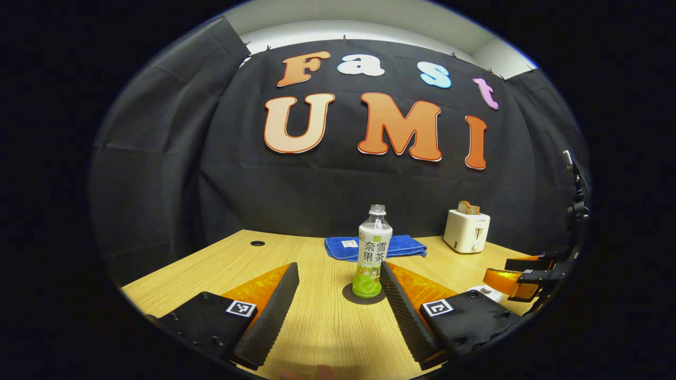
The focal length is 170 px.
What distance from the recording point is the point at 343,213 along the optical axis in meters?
0.695

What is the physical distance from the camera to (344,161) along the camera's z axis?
671mm

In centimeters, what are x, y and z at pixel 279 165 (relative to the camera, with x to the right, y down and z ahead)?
(-25.3, -13.2, 67.8)

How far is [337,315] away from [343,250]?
299 millimetres

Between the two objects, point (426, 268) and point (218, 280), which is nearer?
point (218, 280)

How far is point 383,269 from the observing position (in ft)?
0.440

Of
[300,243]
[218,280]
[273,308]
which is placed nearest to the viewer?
[273,308]

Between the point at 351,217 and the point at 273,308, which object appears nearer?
the point at 273,308

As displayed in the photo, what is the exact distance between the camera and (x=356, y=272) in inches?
11.61

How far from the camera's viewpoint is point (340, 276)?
38.5 centimetres

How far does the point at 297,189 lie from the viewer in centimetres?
68.7

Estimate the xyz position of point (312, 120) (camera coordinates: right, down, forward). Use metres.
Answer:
(-0.113, -0.355, 0.658)

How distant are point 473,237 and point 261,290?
26.19 inches

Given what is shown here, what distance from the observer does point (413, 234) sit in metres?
0.700

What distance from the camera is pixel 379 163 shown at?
66.7 centimetres

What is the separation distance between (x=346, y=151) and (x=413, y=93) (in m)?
0.494

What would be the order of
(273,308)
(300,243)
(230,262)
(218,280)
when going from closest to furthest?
(273,308)
(218,280)
(230,262)
(300,243)

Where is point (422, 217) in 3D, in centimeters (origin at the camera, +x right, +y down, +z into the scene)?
(37.7, 12.8, 68.9)

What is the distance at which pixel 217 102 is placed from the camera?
1.996ft

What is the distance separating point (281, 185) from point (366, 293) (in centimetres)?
56.6

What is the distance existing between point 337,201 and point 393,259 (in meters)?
0.342

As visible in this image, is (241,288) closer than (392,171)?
Yes

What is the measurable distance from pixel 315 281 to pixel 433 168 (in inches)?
26.66
